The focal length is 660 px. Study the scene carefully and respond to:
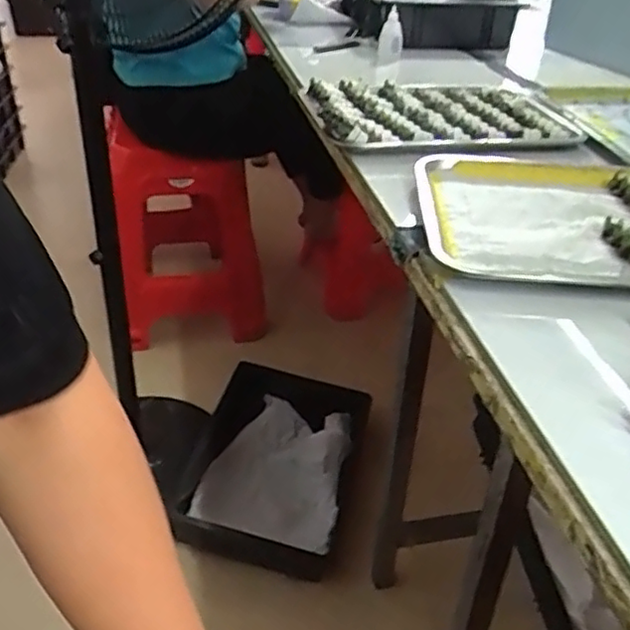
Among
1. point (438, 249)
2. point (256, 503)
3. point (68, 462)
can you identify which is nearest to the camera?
point (68, 462)

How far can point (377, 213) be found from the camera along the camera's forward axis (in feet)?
2.344

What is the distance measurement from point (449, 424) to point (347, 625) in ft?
1.435

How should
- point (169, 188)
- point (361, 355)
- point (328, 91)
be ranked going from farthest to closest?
point (361, 355)
point (169, 188)
point (328, 91)

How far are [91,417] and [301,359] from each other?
1.792 metres

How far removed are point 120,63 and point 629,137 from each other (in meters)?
1.226

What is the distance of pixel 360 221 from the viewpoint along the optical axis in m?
1.866

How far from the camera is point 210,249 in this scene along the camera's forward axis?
2324 mm

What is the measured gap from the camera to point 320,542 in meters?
1.280

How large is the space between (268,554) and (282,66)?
3.079ft

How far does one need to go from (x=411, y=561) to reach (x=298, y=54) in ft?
3.727

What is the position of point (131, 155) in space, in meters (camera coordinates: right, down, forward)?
(-0.452, -0.393, 1.618)

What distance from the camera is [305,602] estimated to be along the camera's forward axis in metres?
1.291

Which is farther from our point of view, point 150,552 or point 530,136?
point 530,136

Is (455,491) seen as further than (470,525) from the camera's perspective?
Yes

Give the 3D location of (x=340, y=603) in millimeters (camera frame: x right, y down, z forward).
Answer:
(48, 551, 1252)

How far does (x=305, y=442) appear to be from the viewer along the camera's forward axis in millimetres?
1442

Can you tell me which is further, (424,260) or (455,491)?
(455,491)

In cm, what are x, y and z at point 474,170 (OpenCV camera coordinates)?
(18.5, -16.8, 76.2)

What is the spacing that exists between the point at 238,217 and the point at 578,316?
128.0cm

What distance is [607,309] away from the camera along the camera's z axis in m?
0.545

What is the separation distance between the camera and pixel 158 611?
0.340m

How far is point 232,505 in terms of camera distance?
1.418 metres
